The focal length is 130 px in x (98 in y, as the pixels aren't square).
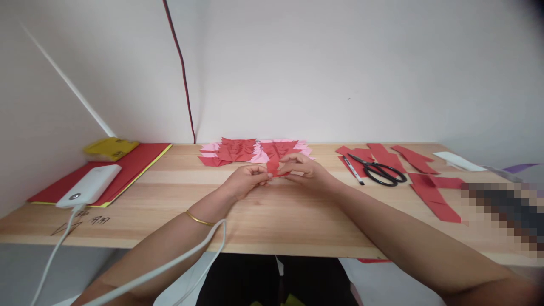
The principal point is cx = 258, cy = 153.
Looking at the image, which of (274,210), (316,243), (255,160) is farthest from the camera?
(255,160)

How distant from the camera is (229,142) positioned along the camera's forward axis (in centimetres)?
47.4

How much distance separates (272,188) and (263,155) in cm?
14.3

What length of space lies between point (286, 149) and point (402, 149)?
0.387m

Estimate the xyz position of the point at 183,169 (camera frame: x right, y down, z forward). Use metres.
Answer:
(-0.228, 0.067, 0.412)

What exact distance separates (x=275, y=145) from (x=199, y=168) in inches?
10.36

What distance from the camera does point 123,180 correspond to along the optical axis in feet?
1.257

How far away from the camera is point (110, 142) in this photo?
0.479 metres

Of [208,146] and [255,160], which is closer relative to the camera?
[255,160]

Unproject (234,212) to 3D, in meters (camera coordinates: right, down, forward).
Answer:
(-0.052, 0.176, 0.300)

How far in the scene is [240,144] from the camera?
18.35 inches

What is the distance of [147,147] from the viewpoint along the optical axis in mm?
510

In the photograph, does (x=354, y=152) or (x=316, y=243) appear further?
(x=354, y=152)

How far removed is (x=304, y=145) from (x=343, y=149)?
0.130 m

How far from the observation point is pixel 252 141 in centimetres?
48.6

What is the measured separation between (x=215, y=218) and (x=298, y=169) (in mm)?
204

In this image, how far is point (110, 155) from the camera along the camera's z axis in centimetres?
46.2

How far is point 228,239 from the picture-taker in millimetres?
253

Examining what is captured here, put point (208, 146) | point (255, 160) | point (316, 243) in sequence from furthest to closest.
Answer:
1. point (208, 146)
2. point (255, 160)
3. point (316, 243)

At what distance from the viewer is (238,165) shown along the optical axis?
0.421m

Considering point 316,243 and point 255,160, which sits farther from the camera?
point 255,160

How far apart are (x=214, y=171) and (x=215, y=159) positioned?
5.4cm

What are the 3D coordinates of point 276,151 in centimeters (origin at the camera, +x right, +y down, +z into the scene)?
(5.8, -0.5, 43.2)
